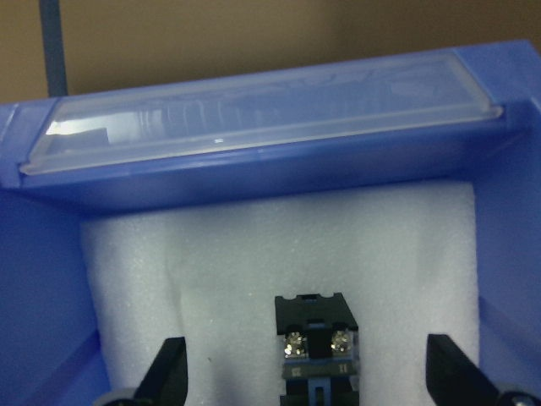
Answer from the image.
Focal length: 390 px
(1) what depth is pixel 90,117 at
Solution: The camera is 14.1 cm from pixel 90,117.
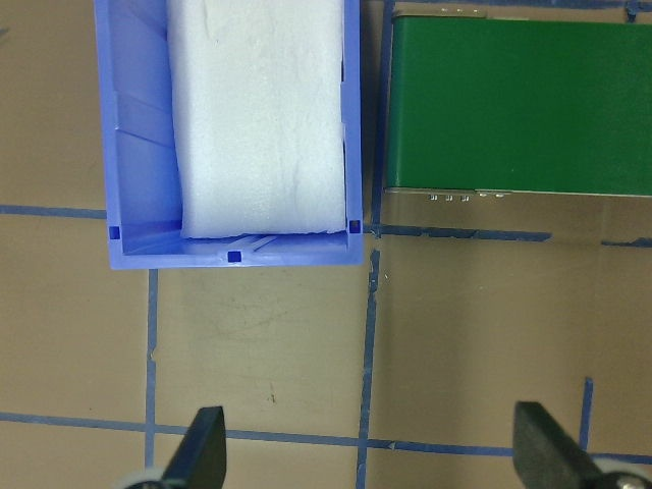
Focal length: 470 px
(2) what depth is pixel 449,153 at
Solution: The camera is 42.2 cm from pixel 449,153.
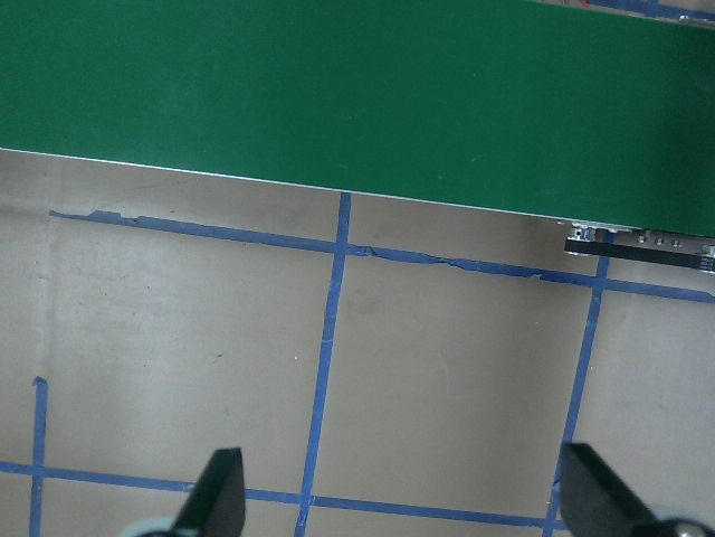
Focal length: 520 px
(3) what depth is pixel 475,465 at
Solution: The camera is 49.4 cm from pixel 475,465.
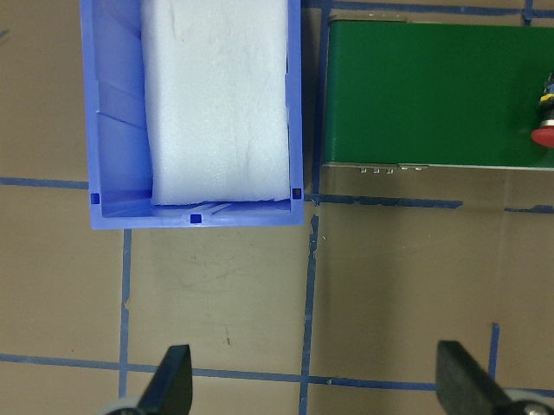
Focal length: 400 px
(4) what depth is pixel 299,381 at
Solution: The camera is 52.7 cm from pixel 299,381.
